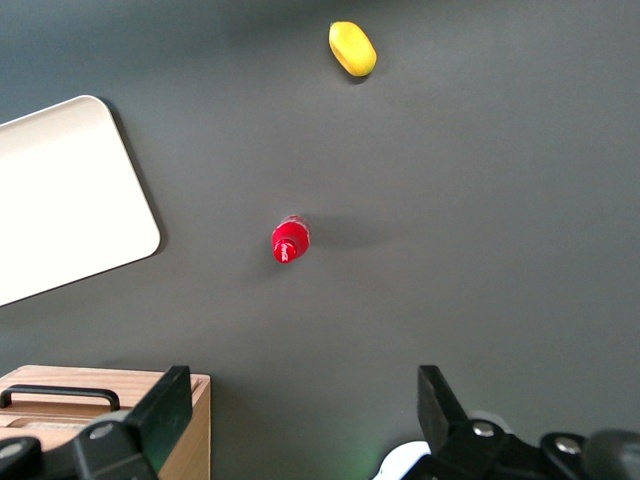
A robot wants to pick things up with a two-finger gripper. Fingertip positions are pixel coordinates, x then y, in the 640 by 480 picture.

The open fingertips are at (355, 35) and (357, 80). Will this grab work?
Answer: No

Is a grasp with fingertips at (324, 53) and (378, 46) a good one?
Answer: Yes

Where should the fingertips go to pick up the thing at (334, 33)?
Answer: [[332, 66], [370, 35]]

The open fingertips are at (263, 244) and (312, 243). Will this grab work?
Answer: Yes

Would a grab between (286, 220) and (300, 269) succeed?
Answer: Yes

